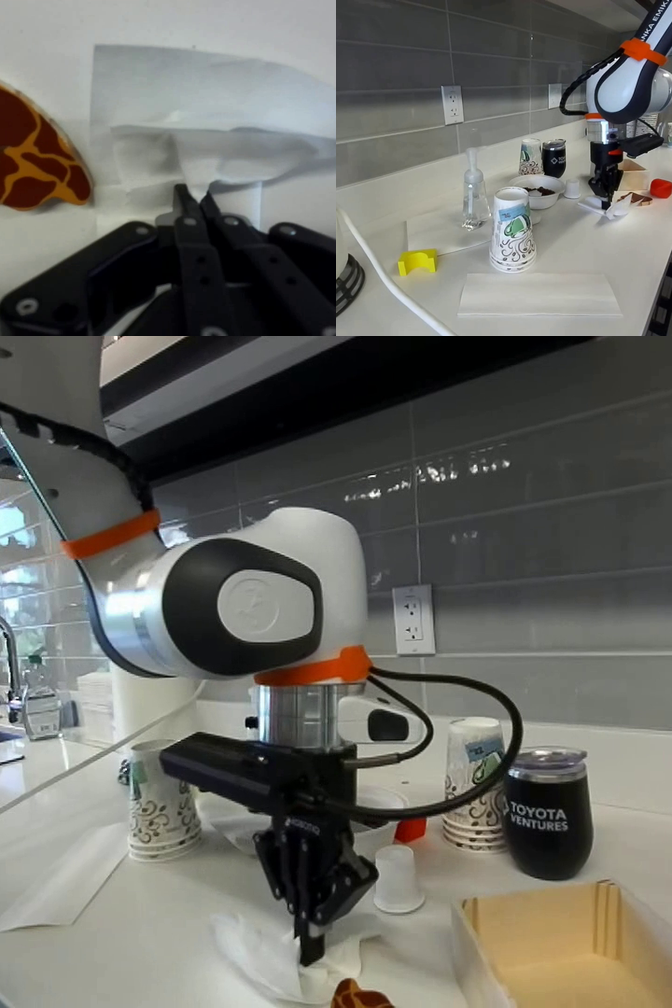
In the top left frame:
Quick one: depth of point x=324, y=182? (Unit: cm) 18.5 centimeters
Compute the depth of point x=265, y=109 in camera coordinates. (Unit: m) 0.165 meters
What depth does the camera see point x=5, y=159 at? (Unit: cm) 14.8 centimeters
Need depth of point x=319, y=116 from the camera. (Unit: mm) 171 millimeters
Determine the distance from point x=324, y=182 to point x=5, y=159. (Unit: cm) 15.7 centimeters
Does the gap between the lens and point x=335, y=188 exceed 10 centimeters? Yes
